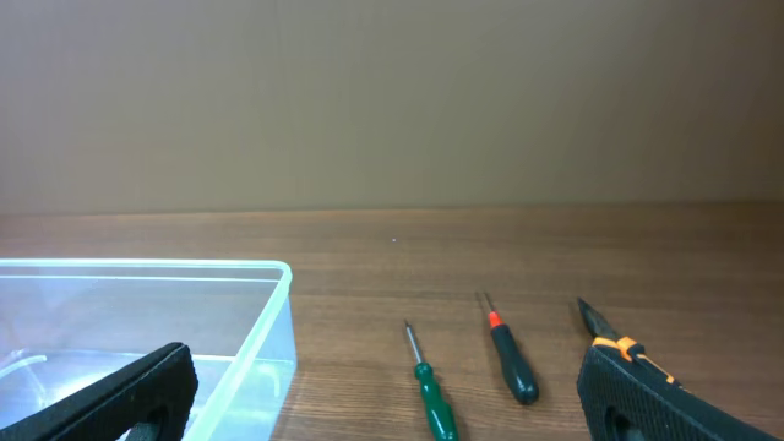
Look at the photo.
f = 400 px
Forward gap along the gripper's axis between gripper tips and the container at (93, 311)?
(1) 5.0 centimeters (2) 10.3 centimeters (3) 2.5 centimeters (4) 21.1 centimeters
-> 4
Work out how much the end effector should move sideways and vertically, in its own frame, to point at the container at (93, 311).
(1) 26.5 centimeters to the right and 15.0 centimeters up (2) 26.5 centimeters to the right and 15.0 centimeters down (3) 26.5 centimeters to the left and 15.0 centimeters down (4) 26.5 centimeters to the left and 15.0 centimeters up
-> 3
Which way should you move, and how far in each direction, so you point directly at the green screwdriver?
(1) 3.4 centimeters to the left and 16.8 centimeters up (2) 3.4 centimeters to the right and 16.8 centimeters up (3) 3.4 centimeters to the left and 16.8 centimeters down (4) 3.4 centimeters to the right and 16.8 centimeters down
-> 4
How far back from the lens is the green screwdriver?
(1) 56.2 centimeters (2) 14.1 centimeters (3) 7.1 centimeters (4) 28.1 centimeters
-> 4
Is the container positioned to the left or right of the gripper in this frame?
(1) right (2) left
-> 2
